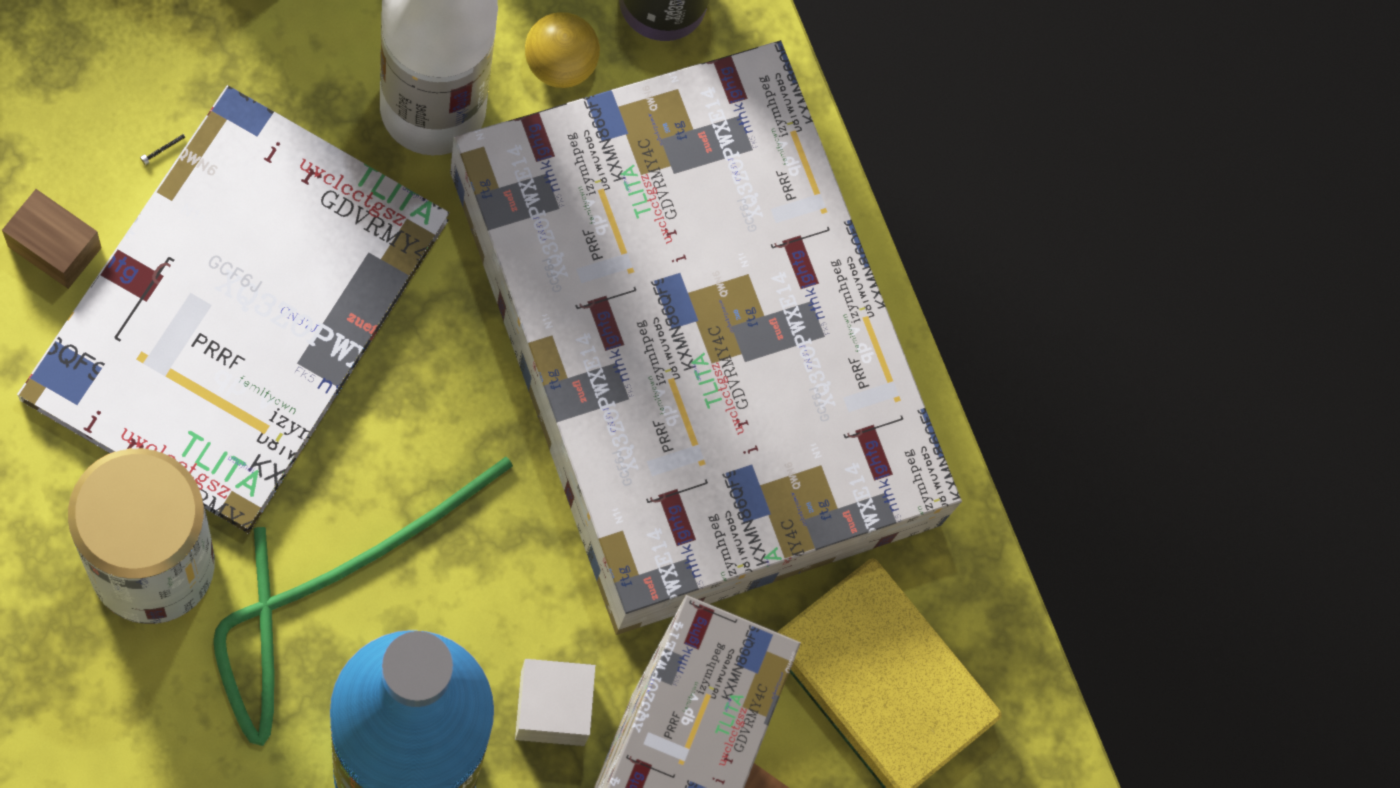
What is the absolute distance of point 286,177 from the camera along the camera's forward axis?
1.56 m

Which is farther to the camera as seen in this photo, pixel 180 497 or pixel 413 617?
pixel 413 617

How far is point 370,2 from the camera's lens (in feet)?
5.26

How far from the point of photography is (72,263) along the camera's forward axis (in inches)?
59.66

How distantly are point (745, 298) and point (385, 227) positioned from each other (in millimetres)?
205

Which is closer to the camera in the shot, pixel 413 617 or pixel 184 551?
pixel 184 551

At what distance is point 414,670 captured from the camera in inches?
47.21

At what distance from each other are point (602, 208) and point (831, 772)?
328 mm

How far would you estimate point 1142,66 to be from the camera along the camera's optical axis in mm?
2443

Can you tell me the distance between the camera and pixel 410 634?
1203 mm

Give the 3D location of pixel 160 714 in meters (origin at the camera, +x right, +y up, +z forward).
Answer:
(-0.284, -0.169, 1.480)

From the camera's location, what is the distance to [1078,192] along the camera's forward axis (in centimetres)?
240.3

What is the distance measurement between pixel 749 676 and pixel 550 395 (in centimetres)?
28.6

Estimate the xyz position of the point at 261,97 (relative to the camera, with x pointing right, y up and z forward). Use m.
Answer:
(-0.246, 0.167, 1.581)

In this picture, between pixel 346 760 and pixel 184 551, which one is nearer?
pixel 346 760

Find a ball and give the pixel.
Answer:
[562,50]

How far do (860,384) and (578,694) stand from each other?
0.23m

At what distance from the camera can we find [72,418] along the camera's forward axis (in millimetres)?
1505
